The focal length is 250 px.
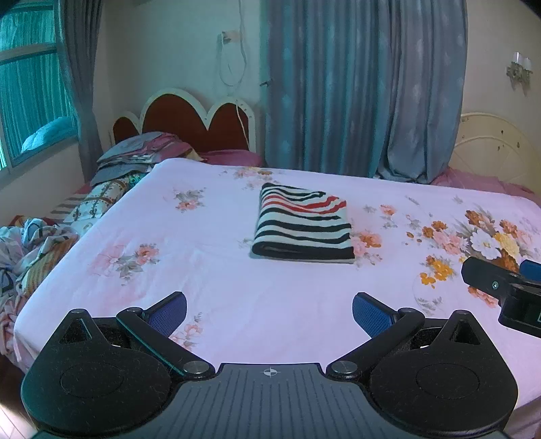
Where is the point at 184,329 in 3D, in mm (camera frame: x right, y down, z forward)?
(-135, 155, 370)

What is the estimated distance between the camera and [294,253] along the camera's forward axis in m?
0.520

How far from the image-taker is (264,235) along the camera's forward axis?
1.817 feet

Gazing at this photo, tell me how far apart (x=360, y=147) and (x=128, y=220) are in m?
1.624

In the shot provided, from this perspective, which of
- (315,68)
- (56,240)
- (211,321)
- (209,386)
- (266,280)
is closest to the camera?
(209,386)

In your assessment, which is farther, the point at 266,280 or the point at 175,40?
the point at 175,40

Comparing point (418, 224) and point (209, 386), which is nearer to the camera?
point (209, 386)

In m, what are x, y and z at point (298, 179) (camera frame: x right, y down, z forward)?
(0.098, -0.183, 0.846)

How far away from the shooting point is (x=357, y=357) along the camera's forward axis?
2.55 inches

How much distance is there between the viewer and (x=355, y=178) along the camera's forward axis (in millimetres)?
868

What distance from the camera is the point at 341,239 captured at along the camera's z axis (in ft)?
1.807

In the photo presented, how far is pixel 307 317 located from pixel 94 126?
7.161 ft

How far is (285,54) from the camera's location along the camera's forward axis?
55.34 inches

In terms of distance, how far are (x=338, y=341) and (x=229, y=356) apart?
0.559ft

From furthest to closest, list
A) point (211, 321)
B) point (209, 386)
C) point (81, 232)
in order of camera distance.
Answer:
point (81, 232) > point (211, 321) > point (209, 386)

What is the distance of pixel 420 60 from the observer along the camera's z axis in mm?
1193

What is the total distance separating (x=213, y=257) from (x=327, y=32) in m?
1.661

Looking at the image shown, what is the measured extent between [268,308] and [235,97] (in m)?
1.700

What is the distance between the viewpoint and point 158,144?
4.745ft

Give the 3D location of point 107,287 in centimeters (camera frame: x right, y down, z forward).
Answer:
(-33.5, 11.4, 44.0)

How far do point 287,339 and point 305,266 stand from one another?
6.69 inches

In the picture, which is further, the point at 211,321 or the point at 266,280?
the point at 266,280

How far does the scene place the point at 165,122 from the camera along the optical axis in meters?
1.776
